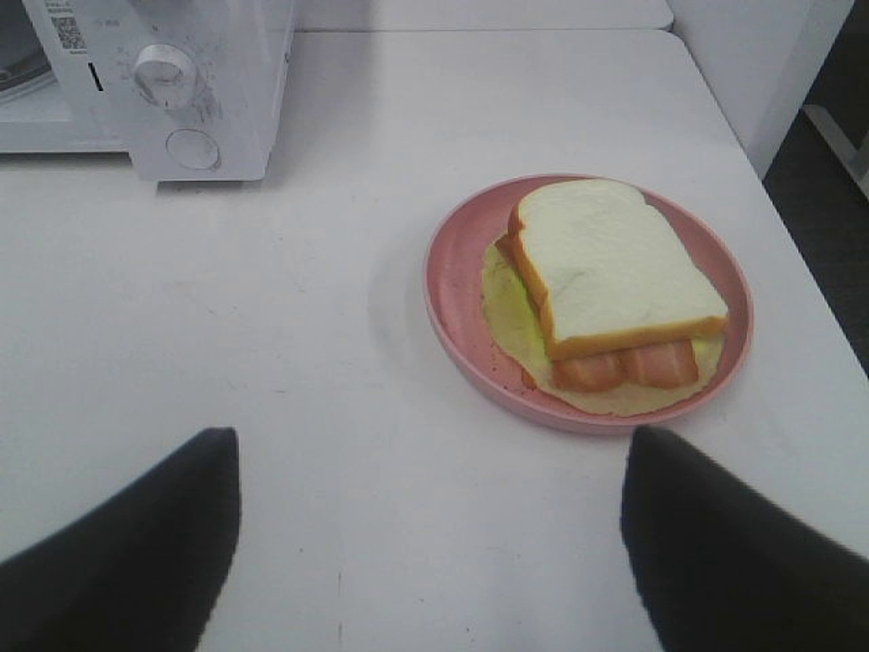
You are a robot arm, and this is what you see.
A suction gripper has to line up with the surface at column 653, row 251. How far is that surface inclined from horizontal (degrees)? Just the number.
1

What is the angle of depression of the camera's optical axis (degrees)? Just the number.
52

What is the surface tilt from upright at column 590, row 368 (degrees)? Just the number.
52

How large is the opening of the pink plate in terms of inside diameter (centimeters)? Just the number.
19.7

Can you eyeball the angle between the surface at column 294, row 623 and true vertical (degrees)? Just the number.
90

